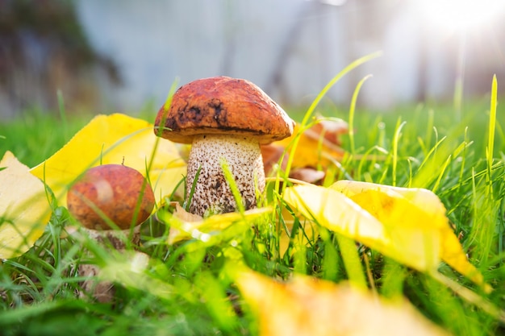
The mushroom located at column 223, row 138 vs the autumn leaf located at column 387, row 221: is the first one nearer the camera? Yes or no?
no
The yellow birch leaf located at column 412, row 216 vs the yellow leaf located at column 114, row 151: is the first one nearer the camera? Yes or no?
yes
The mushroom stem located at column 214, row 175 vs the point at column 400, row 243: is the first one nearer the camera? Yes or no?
no
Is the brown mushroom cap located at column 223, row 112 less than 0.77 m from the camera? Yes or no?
yes
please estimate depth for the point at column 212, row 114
Estimated at 34.5 cm.
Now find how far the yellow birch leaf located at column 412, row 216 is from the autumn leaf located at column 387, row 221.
The distance is about 1.4 cm.
